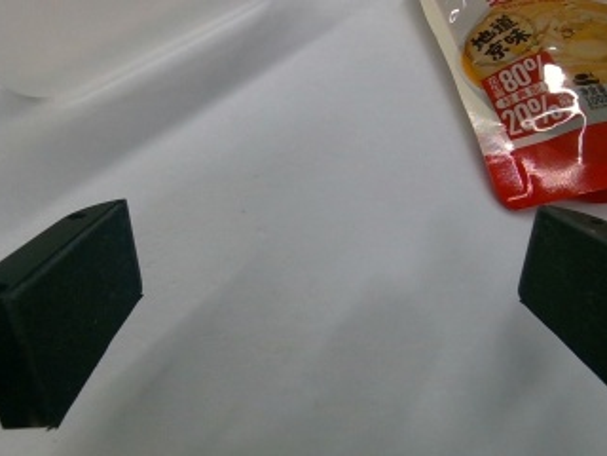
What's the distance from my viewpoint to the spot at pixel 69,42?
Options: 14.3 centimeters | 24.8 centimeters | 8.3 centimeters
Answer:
14.3 centimeters
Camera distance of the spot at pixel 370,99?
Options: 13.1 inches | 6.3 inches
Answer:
6.3 inches
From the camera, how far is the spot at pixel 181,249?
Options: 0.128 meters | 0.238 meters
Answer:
0.128 meters
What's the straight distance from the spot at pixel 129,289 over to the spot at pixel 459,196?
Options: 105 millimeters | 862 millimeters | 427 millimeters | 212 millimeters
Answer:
105 millimeters
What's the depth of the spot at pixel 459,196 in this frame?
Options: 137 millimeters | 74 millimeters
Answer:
137 millimeters
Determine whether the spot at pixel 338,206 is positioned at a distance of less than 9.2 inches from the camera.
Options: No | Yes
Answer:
Yes
